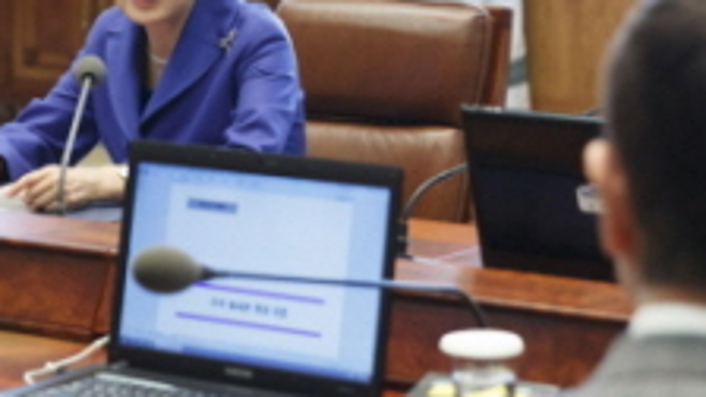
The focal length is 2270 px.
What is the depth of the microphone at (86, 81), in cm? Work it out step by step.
Edge pixels: (101, 59), (57, 207)
True size across the line of sight ≈ 22.6 cm
Size in pixels = sqrt((101 - 57)^2 + (207 - 59)^2) = 154 px
Depth = focal length * true size / size in pixels = 2270 * 22.6 / 154 = 333.1 cm
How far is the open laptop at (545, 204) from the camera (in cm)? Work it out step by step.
Edge pixels: (540, 112), (540, 273)
True size across the line of sight ≈ 19.5 cm
Size in pixels = 273 - 112 = 161 px
Depth = focal length * true size / size in pixels = 2270 * 19.5 / 161 = 274.9 cm
